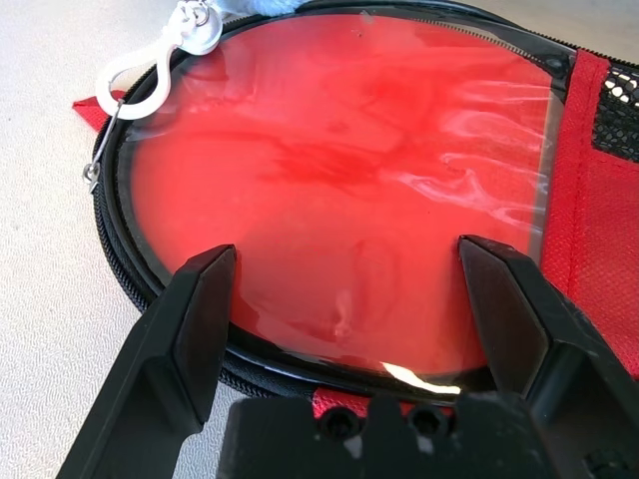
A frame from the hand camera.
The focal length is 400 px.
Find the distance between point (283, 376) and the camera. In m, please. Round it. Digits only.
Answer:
0.11
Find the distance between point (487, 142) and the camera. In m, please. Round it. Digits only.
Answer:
0.15
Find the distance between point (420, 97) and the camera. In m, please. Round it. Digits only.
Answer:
0.16
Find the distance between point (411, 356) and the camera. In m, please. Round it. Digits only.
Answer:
0.11
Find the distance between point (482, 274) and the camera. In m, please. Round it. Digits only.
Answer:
0.11
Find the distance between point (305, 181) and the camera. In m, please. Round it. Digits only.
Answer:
0.14
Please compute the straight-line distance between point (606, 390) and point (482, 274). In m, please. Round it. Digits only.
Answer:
0.04
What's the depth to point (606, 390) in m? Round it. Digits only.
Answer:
0.07
